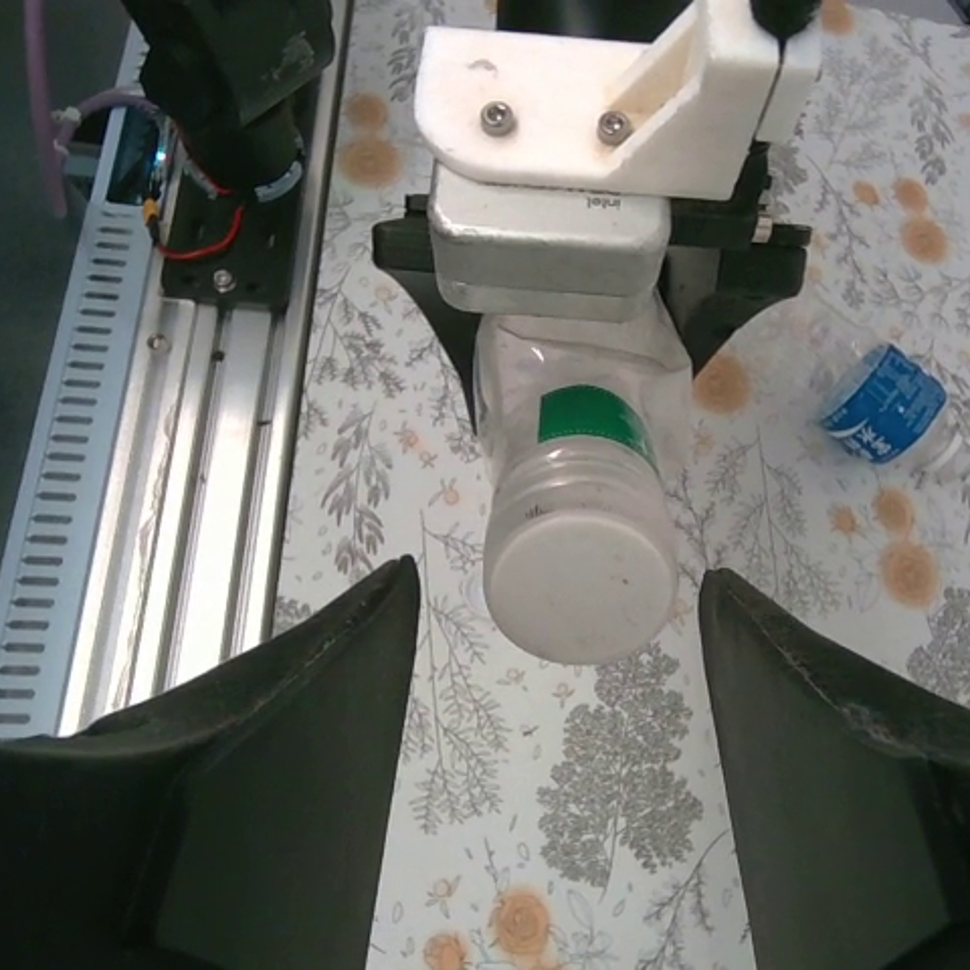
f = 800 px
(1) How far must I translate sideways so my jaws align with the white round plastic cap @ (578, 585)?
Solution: 4 mm right
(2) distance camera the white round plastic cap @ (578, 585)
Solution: about 157 mm
